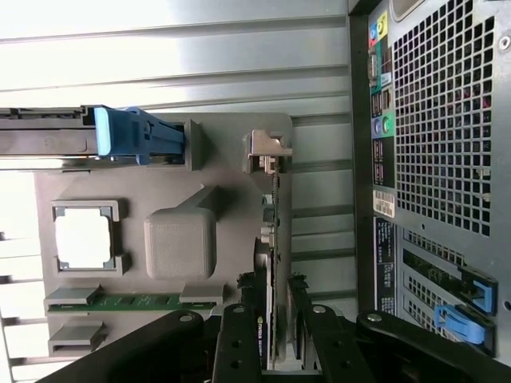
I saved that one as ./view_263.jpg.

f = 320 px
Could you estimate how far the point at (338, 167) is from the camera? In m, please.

0.272

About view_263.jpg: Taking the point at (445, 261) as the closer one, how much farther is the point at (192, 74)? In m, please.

0.060

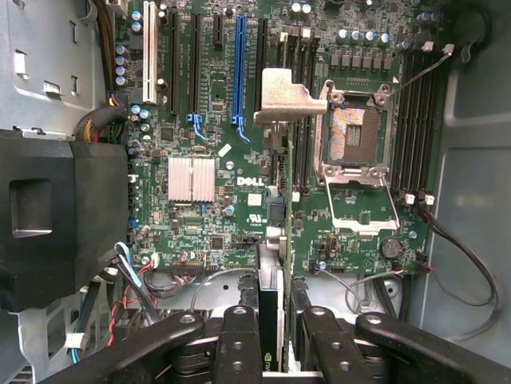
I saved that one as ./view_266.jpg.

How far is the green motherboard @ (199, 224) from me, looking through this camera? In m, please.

0.317

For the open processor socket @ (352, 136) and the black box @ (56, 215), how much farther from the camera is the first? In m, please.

0.126

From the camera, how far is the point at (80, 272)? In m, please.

0.206

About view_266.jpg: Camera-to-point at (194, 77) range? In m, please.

0.294

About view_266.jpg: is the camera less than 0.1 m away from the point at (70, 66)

no

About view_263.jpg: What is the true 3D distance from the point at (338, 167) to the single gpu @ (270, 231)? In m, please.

0.104

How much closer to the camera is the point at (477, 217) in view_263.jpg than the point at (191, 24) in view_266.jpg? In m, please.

0.148

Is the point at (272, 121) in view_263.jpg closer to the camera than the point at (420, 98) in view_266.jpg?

yes

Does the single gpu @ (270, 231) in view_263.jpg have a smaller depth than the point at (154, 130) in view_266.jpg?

yes

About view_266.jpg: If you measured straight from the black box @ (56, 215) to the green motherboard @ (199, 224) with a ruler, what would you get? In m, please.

0.147

